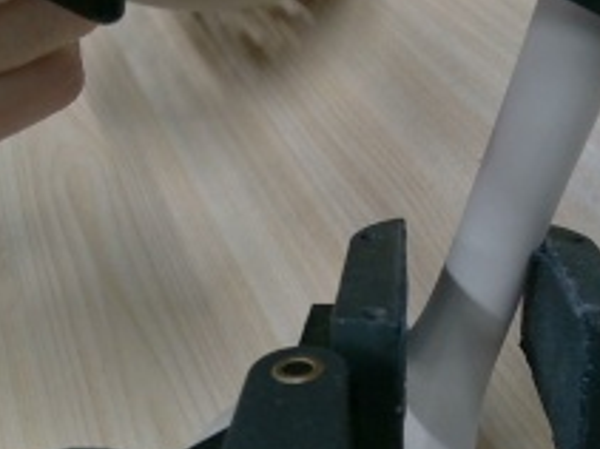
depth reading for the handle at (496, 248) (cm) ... 8
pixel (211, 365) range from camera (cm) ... 17
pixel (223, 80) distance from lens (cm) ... 22
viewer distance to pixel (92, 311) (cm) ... 20
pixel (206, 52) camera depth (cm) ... 23
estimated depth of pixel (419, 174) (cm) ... 17
